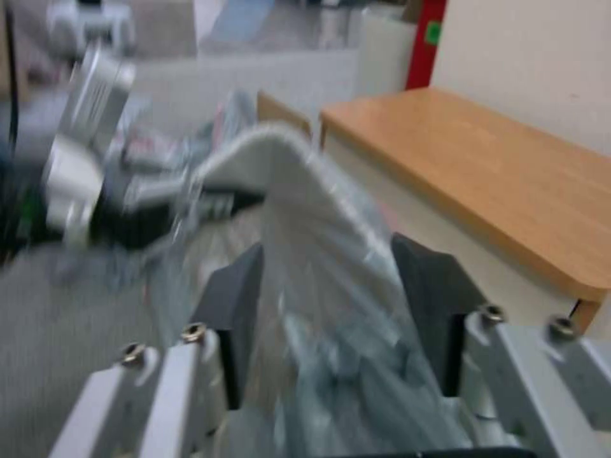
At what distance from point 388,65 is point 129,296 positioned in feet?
3.135

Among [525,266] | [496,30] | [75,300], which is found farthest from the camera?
[75,300]

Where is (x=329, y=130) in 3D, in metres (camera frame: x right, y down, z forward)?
(0.036, -0.124, 0.519)

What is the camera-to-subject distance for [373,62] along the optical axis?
1.094m

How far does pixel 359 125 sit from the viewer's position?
48.6 cm

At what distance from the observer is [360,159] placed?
1.578ft

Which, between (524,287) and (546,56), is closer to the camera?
(524,287)

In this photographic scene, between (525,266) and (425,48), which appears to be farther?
(425,48)

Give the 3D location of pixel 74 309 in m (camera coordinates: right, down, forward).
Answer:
(-0.555, 0.143, 0.728)

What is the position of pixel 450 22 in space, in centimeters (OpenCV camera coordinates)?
(31.4, -34.2, 67.8)

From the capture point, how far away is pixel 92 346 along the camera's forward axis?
66.9 centimetres

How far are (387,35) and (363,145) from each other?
2.367 feet

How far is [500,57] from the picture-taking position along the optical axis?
2.020 ft

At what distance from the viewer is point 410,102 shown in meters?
0.589

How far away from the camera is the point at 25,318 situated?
0.701 meters

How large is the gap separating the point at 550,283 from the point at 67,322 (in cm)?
89.3

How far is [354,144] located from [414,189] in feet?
0.372

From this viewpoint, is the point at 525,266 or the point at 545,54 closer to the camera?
the point at 525,266

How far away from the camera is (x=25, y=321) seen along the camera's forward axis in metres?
0.696

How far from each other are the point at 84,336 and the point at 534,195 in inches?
33.92

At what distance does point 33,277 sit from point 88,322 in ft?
0.684

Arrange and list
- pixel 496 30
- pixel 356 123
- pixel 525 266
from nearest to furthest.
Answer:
pixel 525 266 → pixel 356 123 → pixel 496 30

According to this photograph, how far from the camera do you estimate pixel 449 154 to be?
441 mm
